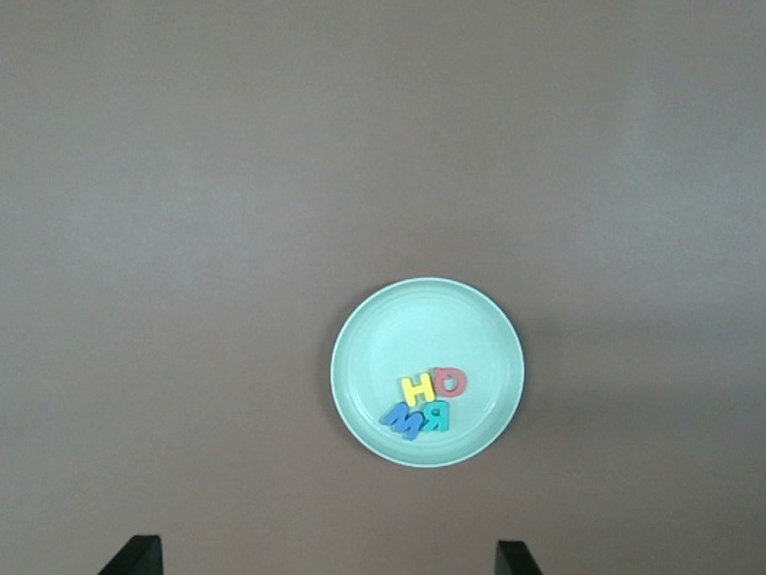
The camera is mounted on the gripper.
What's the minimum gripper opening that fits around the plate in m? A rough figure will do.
0.20

